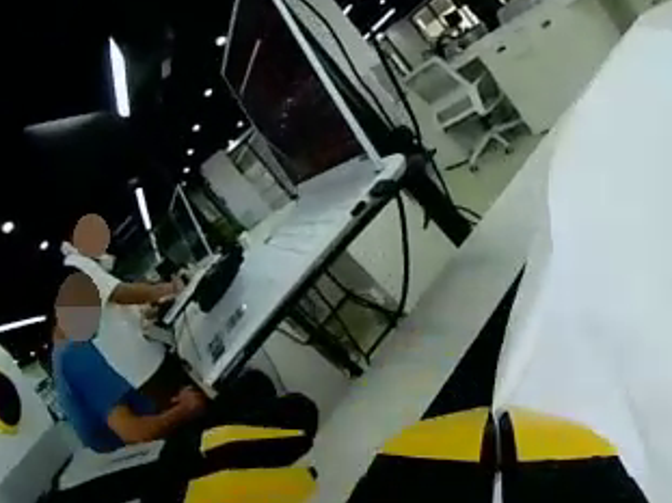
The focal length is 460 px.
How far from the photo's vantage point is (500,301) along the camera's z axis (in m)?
0.356

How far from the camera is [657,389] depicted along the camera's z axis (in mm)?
170

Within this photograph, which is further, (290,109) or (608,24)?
(608,24)

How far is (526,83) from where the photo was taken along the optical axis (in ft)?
7.681

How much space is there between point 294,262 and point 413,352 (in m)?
0.136

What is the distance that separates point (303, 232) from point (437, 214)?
0.190 m

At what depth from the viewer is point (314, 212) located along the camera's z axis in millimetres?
503

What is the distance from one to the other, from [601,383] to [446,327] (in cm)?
19.6

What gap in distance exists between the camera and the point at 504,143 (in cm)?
289.5

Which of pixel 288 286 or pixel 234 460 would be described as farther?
pixel 288 286

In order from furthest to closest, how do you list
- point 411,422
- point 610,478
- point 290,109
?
point 290,109, point 411,422, point 610,478

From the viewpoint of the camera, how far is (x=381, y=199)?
0.386 meters

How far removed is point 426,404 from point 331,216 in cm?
19.2

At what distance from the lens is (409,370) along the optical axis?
383 millimetres

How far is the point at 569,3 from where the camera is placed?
1941mm

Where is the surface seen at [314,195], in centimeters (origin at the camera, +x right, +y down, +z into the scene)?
(-2.8, -6.9, 57.4)

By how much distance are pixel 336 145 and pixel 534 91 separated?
234.7 cm

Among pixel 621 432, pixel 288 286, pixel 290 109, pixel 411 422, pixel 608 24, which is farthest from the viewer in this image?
pixel 608 24

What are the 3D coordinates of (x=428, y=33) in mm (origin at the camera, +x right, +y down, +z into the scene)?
(964, -2544, 4824)

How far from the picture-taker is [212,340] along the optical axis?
0.462 metres

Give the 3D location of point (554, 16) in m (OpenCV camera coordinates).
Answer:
(1.101, -1.284, 2.009)

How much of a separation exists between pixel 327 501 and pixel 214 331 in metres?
0.225

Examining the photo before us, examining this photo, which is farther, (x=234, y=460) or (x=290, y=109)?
(x=290, y=109)
